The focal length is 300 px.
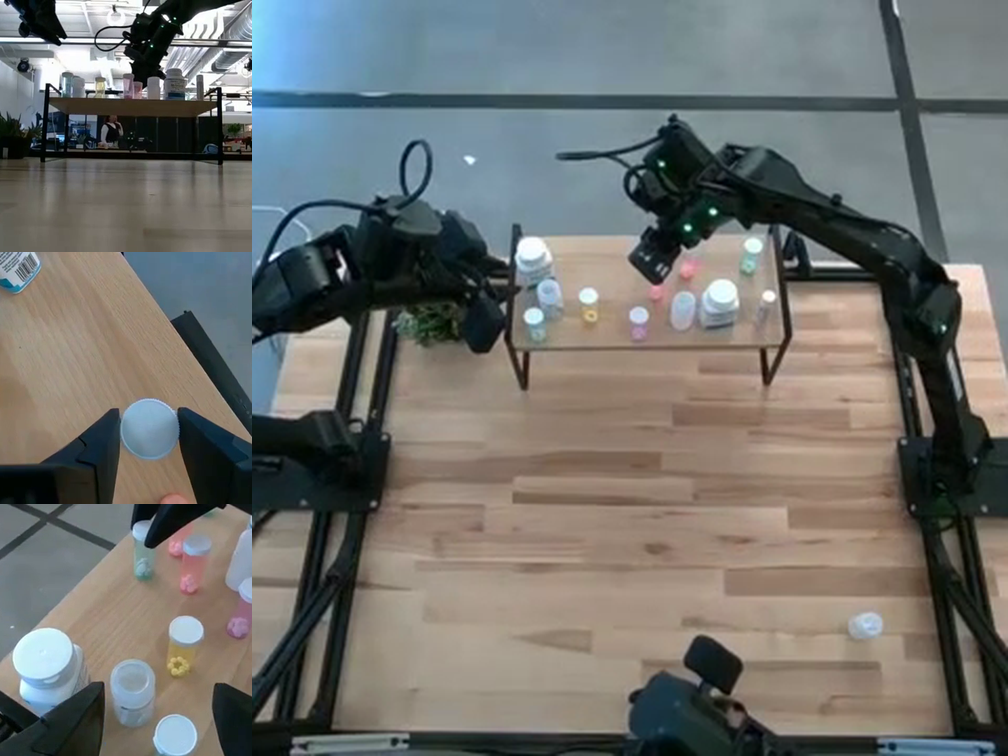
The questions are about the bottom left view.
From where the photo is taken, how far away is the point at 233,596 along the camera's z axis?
1.063ft

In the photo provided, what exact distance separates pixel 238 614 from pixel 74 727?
0.239 m

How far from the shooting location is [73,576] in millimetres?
1766

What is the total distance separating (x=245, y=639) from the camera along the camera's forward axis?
11.48 inches

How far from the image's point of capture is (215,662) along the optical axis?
10.94 inches

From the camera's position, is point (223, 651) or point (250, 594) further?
point (223, 651)

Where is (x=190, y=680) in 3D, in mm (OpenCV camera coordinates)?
(59, 46, 267)

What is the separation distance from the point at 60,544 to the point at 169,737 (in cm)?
191.2

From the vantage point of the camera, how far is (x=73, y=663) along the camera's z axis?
20.1 centimetres

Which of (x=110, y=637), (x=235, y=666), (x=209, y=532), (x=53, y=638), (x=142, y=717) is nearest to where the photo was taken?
(x=53, y=638)

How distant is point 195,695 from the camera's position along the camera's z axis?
10.18 inches

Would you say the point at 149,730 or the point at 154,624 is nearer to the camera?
the point at 149,730

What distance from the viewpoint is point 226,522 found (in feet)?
1.300

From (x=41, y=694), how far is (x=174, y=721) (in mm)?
89

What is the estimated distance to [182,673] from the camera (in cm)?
26.8

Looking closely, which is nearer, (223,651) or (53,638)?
(53,638)

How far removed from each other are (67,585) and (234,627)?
1528 millimetres

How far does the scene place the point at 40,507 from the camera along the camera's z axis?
218.3cm

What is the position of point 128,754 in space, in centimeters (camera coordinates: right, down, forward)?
(0.2, 10.0, 23.2)

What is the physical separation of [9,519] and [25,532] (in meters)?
0.215

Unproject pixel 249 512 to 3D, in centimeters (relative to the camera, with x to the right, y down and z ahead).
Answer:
(11.1, -10.4, 26.5)

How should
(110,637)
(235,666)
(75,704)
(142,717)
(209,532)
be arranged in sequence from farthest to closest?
(209,532)
(110,637)
(235,666)
(142,717)
(75,704)

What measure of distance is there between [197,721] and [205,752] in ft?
0.494
